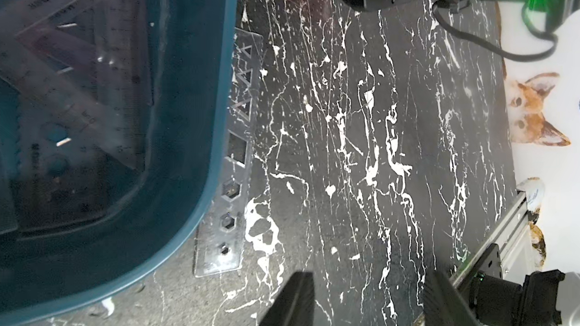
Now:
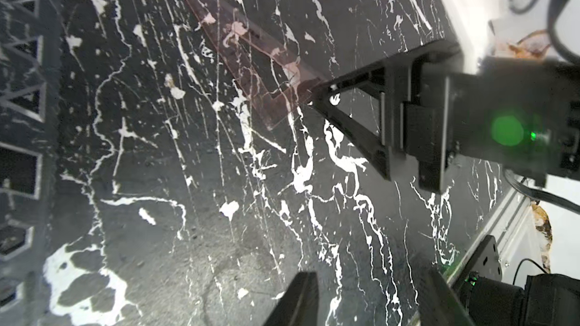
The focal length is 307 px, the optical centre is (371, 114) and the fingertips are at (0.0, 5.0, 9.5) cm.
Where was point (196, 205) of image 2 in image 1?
[313, 184]
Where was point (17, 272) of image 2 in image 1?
[234, 210]
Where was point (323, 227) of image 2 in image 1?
[381, 214]
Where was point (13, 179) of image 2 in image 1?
[235, 154]
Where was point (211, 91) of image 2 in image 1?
[325, 108]
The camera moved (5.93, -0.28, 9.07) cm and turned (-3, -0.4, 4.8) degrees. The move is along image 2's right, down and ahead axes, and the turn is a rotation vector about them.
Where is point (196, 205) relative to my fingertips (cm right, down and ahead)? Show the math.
In image 1: (313, 184)
Lens distortion: small
Without the rotation = (313, 184) rotated by (3, 0.4, -4.8) degrees = (321, 172)
Parallax in x = 321 - 196 = 125 px
Pixels from centre = 321 - 371 = -50 px
Depth = (focal length * move right - pixels from centre * move ahead) / parallax = (307 * 5.93 - (-50) * 9.07) / 125 = (1820.51 - (-453.5)) / 125 = 2274.01 / 125 = 18.2 cm
Right of the camera ~ -10.4 cm
Down from the camera ~ 5.0 cm
Offset = (right, down, depth) - fingertips = (-10.4, 5.0, 18.2) - (0.0, 5.0, 9.5) = (-10.4, 0.0, 8.7) cm
Between the fingers? no
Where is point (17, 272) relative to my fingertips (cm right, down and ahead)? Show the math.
In image 1: (234, 210)
Lens distortion: small
Without the rotation = (234, 210) rotated by (3, 0.4, -4.8) degrees = (246, 203)
Parallax in x = 246 - 17 = 229 px
Pixels from centre = 246 - 371 = -125 px
Depth = (focal length * move right - pixels from centre * move ahead) / parallax = (307 * 5.93 - (-125) * 9.07) / 229 = (1820.51 - (-1133.75)) / 229 = 2954.26 / 229 = 12.9 cm
Right of the camera ~ -14.9 cm
Down from the camera ~ 6.3 cm
Offset = (right, down, depth) - fingertips = (-14.9, 6.3, 12.9) - (0.0, 5.0, 9.5) = (-14.9, 1.3, 3.4) cm
Between the fingers? no
